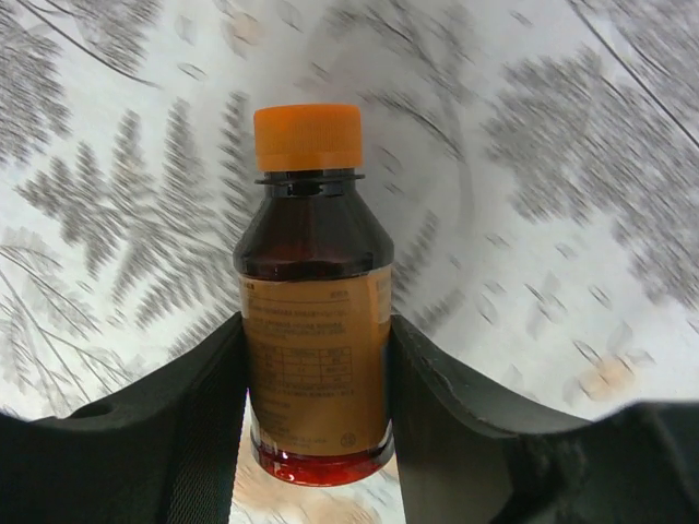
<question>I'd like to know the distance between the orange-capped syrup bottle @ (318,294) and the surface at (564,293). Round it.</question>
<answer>Approx. 9 cm.</answer>
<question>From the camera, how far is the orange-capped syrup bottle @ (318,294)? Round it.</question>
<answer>Approx. 12 cm.</answer>
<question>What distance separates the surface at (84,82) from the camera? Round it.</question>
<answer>Approx. 15 cm.</answer>
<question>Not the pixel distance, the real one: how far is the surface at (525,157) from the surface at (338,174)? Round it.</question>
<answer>Approx. 6 cm.</answer>
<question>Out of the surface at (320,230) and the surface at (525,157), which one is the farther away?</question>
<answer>The surface at (525,157).</answer>
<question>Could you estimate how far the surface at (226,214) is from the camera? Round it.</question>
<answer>Approx. 16 cm.</answer>
